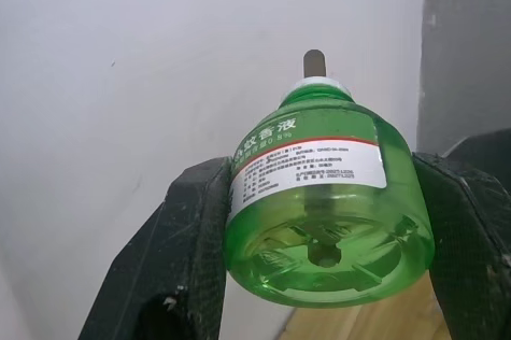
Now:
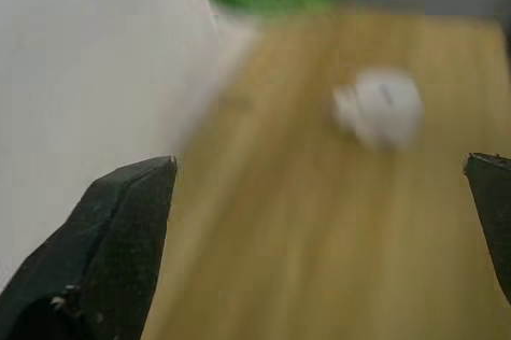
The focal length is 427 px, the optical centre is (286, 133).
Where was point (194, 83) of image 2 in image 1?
hidden
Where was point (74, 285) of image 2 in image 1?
on the gripper
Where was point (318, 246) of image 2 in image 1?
out of view
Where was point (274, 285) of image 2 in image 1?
out of view
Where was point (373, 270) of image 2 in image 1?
out of view
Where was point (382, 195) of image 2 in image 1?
out of view
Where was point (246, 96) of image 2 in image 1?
hidden
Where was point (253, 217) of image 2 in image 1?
out of view
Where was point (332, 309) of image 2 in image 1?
out of view
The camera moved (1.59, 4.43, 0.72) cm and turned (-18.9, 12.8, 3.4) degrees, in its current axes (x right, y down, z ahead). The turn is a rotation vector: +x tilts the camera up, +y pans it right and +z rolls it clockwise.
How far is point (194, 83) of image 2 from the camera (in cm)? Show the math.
In image 1: hidden, so can't triangulate
Depth: about 40.7 cm
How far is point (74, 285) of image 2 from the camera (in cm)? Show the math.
In image 1: it moves with the camera, so can't triangulate
Depth: about 5.7 cm
